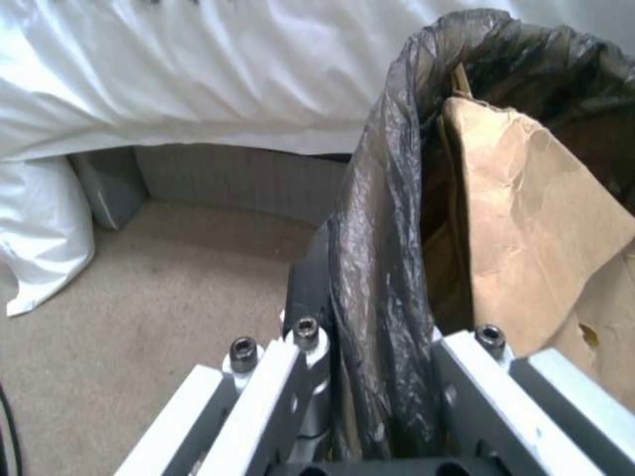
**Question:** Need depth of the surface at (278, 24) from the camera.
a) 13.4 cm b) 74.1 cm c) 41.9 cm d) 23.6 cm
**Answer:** c

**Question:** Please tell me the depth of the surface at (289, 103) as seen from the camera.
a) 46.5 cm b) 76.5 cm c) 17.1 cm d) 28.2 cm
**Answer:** a

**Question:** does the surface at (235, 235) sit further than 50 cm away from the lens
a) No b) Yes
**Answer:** b

